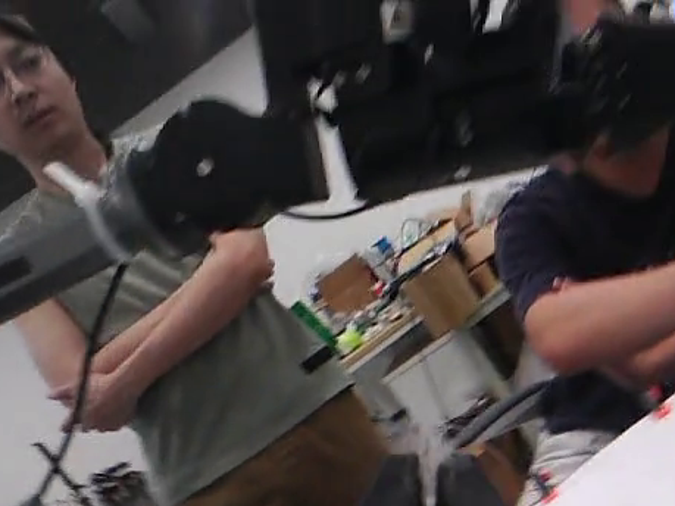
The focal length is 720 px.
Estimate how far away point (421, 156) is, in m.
0.29
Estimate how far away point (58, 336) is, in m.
0.89
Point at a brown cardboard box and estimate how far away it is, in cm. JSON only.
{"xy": [441, 294], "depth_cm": 193.7}
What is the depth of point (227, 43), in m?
3.19
